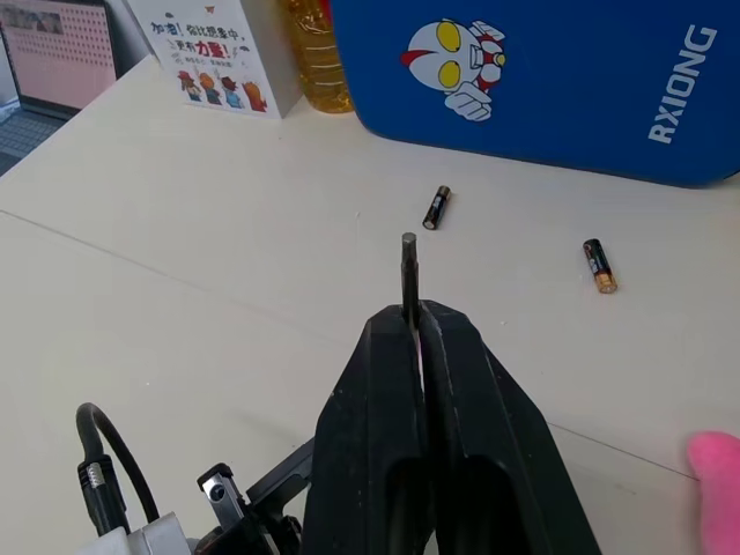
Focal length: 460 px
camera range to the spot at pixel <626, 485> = 11.8 in
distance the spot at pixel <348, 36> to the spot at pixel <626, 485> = 17.5 in
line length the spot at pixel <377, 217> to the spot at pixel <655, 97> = 10.3 in
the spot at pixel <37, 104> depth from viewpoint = 40.5 in
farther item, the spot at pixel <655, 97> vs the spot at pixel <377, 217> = the spot at pixel <377, 217>
